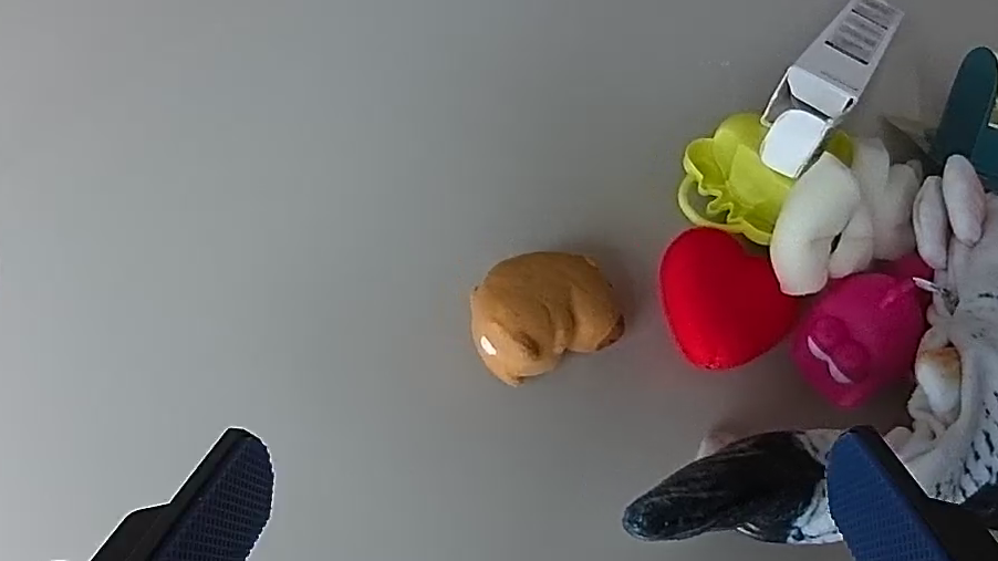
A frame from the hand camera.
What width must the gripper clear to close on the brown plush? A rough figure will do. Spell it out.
forty-three millimetres
